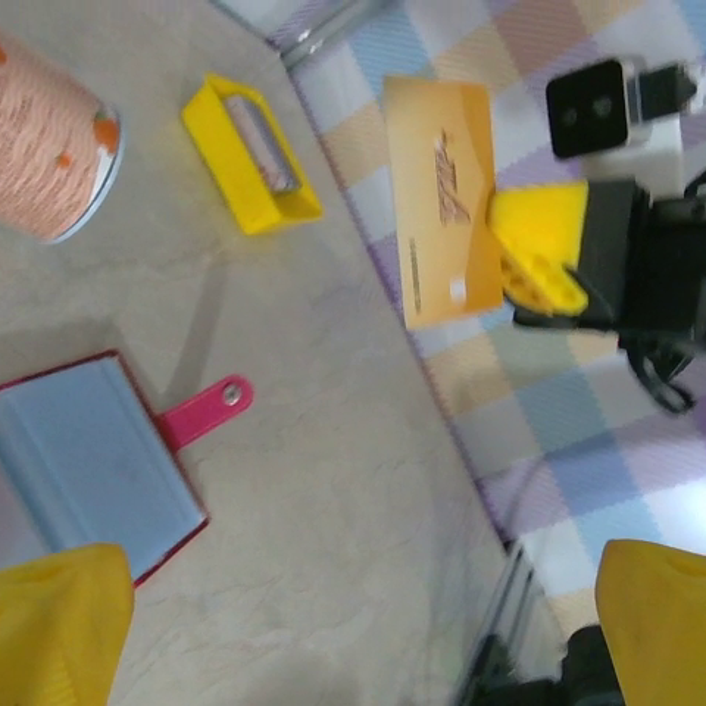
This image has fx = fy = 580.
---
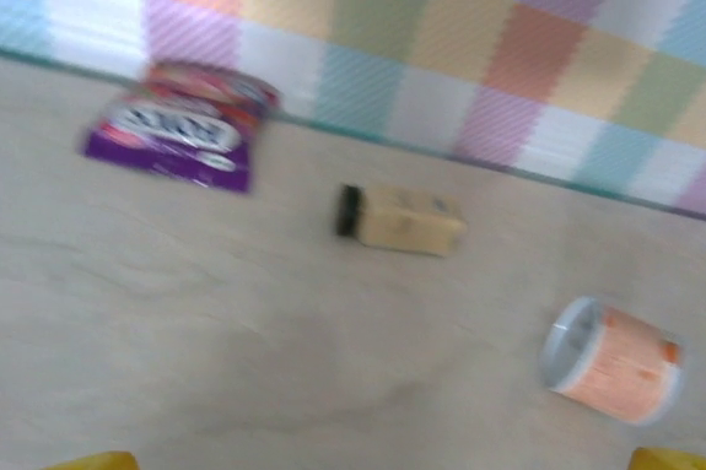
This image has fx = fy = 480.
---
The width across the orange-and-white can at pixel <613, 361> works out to 98 mm.
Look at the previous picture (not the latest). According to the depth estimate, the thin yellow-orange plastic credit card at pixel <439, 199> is 208 mm from the camera.
